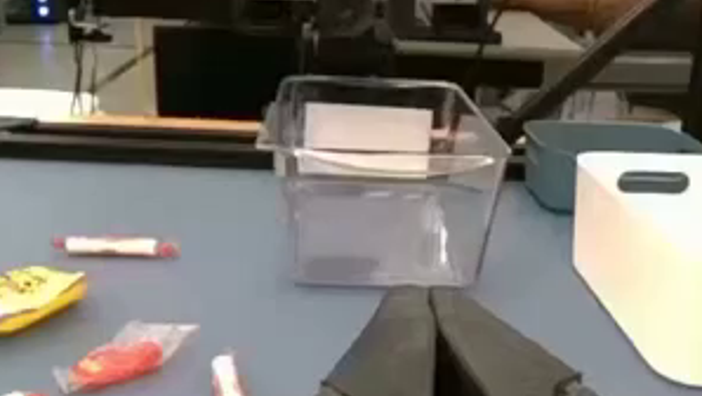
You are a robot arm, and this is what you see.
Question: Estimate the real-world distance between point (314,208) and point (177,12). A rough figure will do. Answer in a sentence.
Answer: The direct distance between point (314,208) and point (177,12) works out to 30 inches.

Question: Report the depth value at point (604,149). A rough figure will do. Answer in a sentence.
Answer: Point (604,149) appears at a camera distance of 29 inches.

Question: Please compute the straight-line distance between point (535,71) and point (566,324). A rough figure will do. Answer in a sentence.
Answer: From point (535,71) to point (566,324) it is 28 inches.

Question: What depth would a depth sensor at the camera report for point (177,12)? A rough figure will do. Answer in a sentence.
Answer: In camera coordinates, point (177,12) has a depth of 45 inches.

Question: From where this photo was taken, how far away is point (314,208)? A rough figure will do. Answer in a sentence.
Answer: From the lens, point (314,208) is about 19 inches away.

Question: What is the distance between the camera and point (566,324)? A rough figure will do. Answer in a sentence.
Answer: By my estimate, point (566,324) is 19 inches from the camera.

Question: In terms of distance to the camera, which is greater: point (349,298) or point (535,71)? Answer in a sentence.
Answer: Of point (349,298) and point (535,71), the more distant from the viewpoint is point (535,71).

